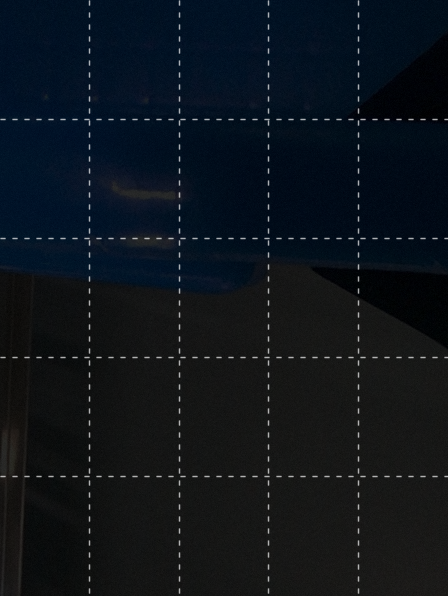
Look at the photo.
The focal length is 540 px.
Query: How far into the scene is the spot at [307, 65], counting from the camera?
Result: 8.0 inches
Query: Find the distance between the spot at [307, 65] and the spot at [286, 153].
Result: 6.3 inches
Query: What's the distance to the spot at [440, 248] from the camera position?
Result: 2.4 inches
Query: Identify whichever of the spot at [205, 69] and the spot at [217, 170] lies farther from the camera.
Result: The spot at [205, 69]
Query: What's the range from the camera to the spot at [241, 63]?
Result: 8.1 inches
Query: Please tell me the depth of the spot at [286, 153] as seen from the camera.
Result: 2.5 inches
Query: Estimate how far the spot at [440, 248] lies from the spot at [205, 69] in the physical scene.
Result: 6.8 inches
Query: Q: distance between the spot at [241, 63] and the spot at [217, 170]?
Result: 6.4 inches
